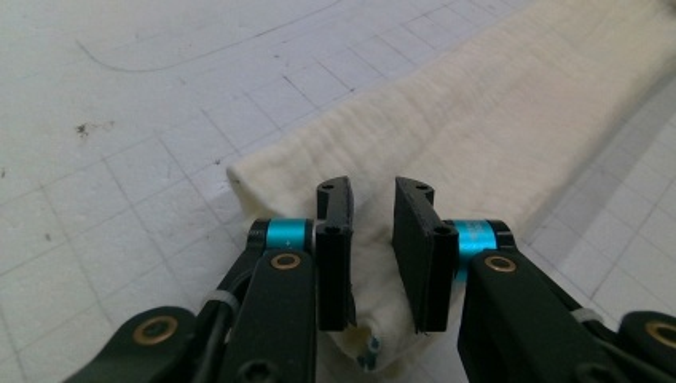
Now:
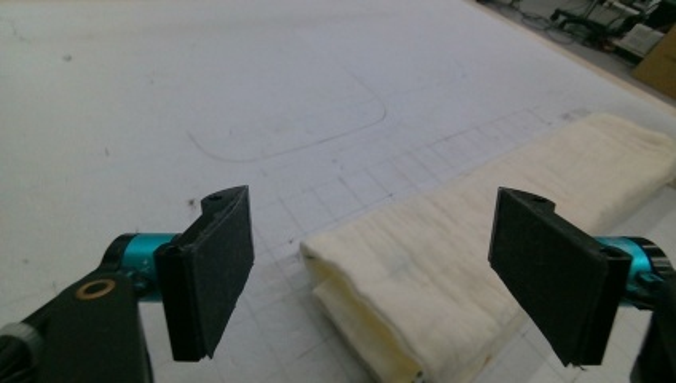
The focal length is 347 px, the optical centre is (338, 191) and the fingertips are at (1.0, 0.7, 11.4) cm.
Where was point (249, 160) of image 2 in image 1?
[162, 67]
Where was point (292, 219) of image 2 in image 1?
[220, 134]
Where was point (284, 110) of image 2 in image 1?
[210, 2]
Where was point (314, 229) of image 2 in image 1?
[250, 143]
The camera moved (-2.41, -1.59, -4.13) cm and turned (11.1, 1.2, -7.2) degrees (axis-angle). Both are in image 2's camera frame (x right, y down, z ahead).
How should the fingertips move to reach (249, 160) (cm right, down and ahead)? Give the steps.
Same point in image 1: (162, 67)
Lens distortion: small
Without the rotation = (162, 67) rotated by (-11.1, -1.2, 7.2) degrees = (175, 118)
Parallax in x = 175 - 249 = -74 px
Pixels from centre = 175 - 338 = -163 px
Depth = (focal length * move right - pixels from centre * move ahead) / parallax = (347 * (-2.41) - (-163) * (-4.13)) / (-74) = (-836.27 - 673.19) / (-74) = -1509.46 / (-74) = 20.4 cm
Right of the camera = (x - centre x) * depth / focal length = (249 - 338) * 20.4 / 347 = -5.2 cm
Down from the camera = (y - centre y) * depth / focal length = (160 - 191) * 20.4 / 347 = -1.8 cm
From the fingertips = (right, down, depth) - fingertips = (-5.2, -1.8, 20.4) - (1.0, 0.7, 11.4) = (-6.2, -2.5, 9.0) cm
Between the fingers? no
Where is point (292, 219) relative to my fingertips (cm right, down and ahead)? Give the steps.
Same point in image 1: (220, 134)
Lens distortion: small
Without the rotation = (220, 134) rotated by (-11.1, -1.2, 7.2) degrees = (218, 187)
Parallax in x = 218 - 292 = -74 px
Pixels from centre = 218 - 338 = -120 px
Depth = (focal length * move right - pixels from centre * move ahead) / parallax = (347 * (-2.41) - (-120) * (-4.13)) / (-74) = (-836.27 - 495.6) / (-74) = -1331.87 / (-74) = 18.0 cm
Right of the camera = (x - centre x) * depth / focal length = (292 - 338) * 18.0 / 347 = -2.4 cm
Down from the camera = (y - centre y) * depth / focal length = (219 - 191) * 18.0 / 347 = 1.5 cm
From the fingertips = (right, down, depth) - fingertips = (-2.4, 1.5, 18.0) - (1.0, 0.7, 11.4) = (-3.4, 0.8, 6.6) cm
Between the fingers? no
